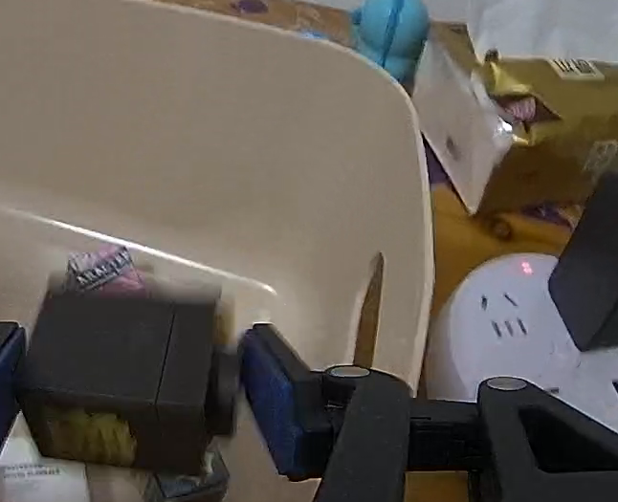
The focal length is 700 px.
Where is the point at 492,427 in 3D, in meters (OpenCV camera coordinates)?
(0.024, 0.022, 0.087)

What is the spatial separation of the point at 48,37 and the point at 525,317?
0.22 meters

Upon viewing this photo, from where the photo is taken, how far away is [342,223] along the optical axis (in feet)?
0.86

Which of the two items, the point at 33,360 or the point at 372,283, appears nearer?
the point at 33,360

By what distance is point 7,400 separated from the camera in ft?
0.36

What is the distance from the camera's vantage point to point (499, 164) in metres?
0.35

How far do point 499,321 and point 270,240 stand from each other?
0.10m

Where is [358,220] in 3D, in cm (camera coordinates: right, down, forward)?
(1.7, -1.0, 25.2)

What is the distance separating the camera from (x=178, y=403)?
0.12 meters

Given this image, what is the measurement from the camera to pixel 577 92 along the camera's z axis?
358 mm

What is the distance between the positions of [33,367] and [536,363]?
209mm

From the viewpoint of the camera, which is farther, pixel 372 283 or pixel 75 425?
pixel 372 283

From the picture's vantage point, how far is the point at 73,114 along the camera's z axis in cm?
27.1

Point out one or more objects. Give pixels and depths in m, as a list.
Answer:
- blue toy (388, 27): 0.407 m
- black box (115, 381): 0.120 m

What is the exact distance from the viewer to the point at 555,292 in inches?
11.67

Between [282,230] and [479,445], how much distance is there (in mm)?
203

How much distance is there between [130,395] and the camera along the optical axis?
11.9 cm

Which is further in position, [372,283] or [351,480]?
[372,283]
